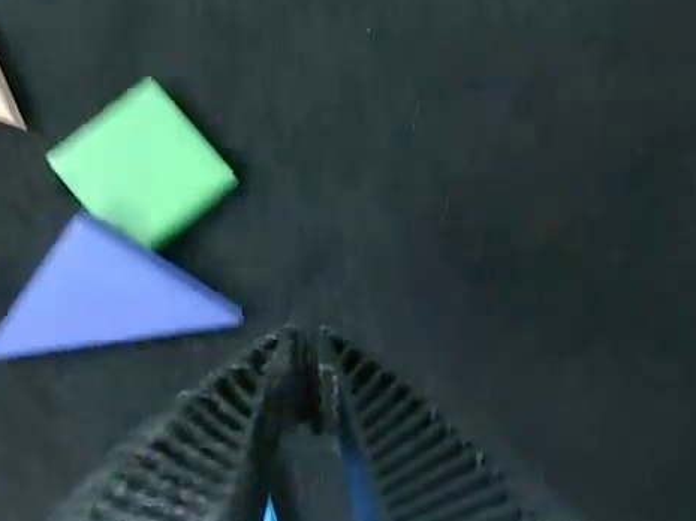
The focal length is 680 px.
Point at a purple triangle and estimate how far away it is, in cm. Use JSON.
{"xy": [99, 291], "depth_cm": 17.4}
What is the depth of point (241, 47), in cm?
19.2
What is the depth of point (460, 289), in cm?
18.5
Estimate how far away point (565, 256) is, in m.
0.186
